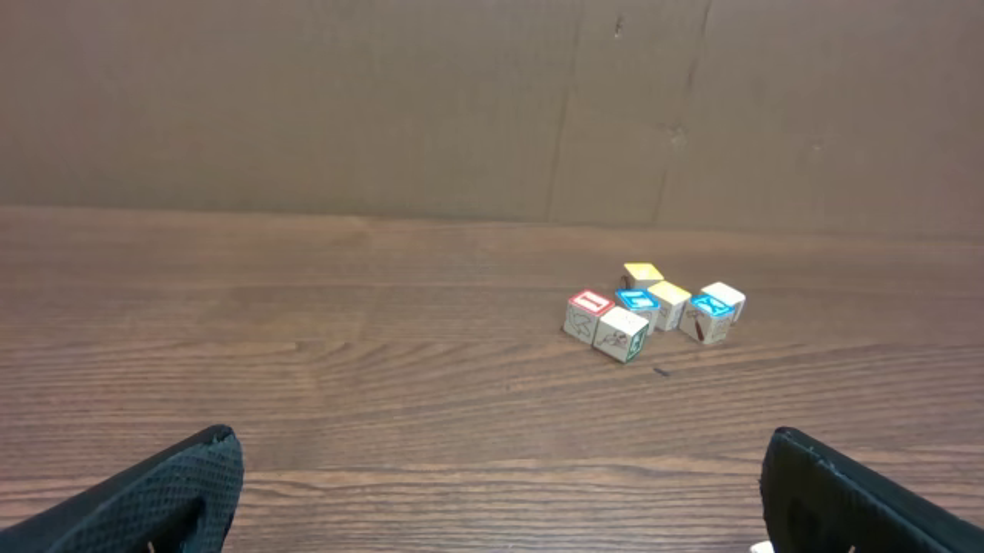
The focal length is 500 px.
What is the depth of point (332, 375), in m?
0.358
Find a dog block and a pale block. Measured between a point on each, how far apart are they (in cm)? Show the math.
Dog block: pixel (704, 323), depth: about 43.0 cm
Pale block: pixel (620, 337), depth: about 39.4 cm
Gap in the image plane: about 8.3 cm
Depth gap = 43.0 - 39.4 = 3.6 cm
Distance = sqrt(gap in the image plane^2 + depth gap^2) = sqrt(8.3^2 + 3.6^2) = 9.0 cm
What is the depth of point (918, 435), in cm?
36.0
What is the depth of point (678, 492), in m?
0.298
